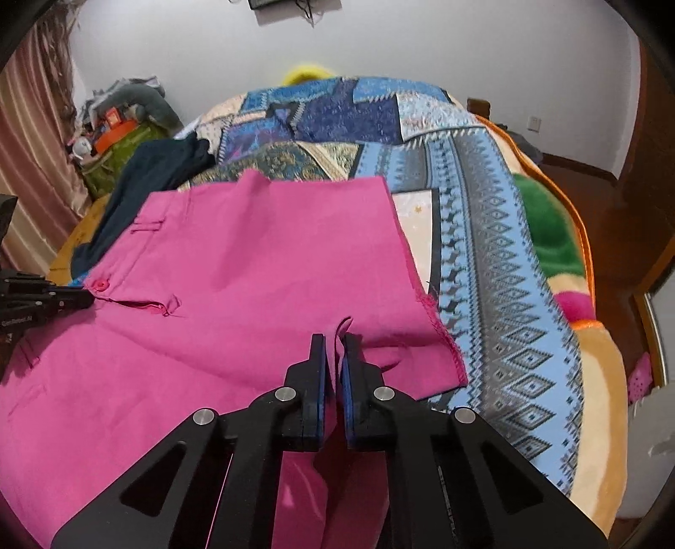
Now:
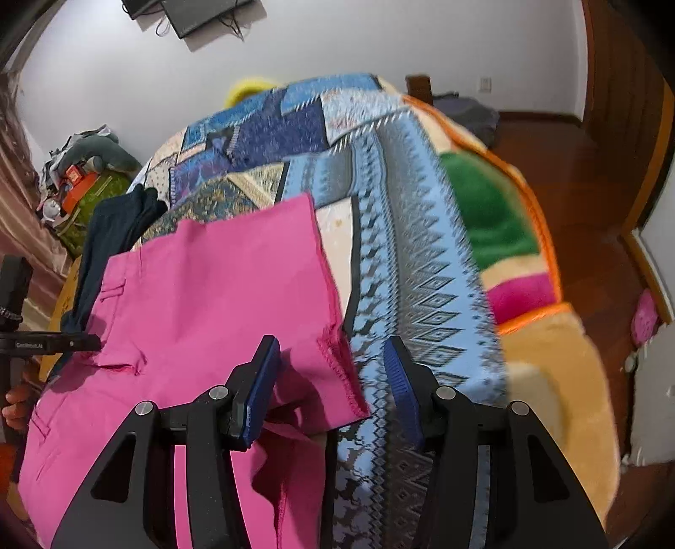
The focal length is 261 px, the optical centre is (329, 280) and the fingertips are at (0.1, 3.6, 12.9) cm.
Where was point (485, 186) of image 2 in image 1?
[550, 210]
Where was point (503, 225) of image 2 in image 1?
[561, 246]
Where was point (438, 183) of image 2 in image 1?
[513, 197]
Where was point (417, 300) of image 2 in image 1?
[495, 290]
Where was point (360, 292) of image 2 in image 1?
[441, 275]
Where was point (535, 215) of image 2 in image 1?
[584, 245]
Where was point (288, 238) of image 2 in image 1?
[366, 212]
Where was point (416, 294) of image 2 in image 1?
[494, 286]
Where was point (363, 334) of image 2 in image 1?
[449, 311]
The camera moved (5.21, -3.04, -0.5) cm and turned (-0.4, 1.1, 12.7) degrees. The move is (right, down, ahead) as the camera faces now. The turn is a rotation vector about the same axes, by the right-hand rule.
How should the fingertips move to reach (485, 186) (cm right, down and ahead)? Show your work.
Match in image 1: (550, 210)
Lens distortion: too large to triangulate
Depth by eye ≈ 17.7 cm
Right of the camera ≈ 12.9 cm
Down from the camera ≈ -7.8 cm
From the fingertips = (right, down, depth) - fingertips = (12.9, -7.8, 17.7) - (0.1, 3.6, 12.9) = (12.8, -11.4, 4.8) cm
If I closed now, would that point be between the fingertips? no
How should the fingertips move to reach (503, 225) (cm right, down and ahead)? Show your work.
Match in image 1: (561, 246)
Lens distortion: too large to triangulate
Depth by eye ≈ 16.2 cm
Right of the camera ≈ 13.1 cm
Down from the camera ≈ -4.1 cm
From the fingertips = (right, down, depth) - fingertips = (13.1, -4.1, 16.2) - (0.1, 3.6, 12.9) = (13.0, -7.7, 3.3) cm
If I closed now, would that point be between the fingertips? no
